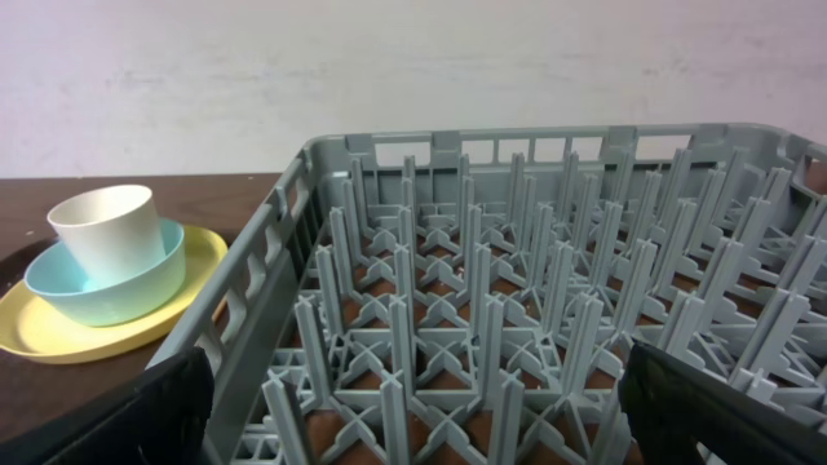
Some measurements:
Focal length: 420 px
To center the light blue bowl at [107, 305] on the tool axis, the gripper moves 24.2 cm left and 12.1 cm down.
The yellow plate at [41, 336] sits 33.7 cm from the camera.
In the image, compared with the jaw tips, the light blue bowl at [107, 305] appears higher.
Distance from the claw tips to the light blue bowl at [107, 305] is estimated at 33.9 cm.
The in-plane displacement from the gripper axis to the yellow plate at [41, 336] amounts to 30.0 cm left and 14.7 cm down.
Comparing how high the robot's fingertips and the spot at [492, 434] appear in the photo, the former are higher.
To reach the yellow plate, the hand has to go left.
